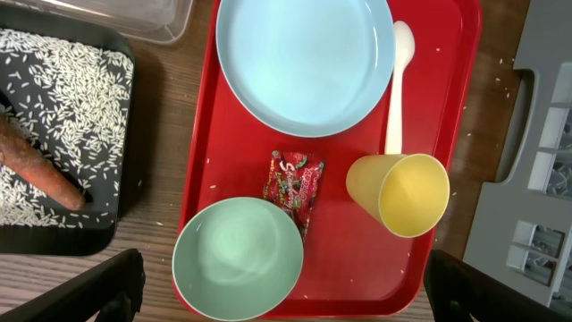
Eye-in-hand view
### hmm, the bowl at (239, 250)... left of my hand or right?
left

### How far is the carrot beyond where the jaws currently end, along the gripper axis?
0.137 m

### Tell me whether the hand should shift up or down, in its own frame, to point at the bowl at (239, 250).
down

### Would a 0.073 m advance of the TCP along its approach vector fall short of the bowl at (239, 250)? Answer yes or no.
yes

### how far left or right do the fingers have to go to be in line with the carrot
0.213 m to the left

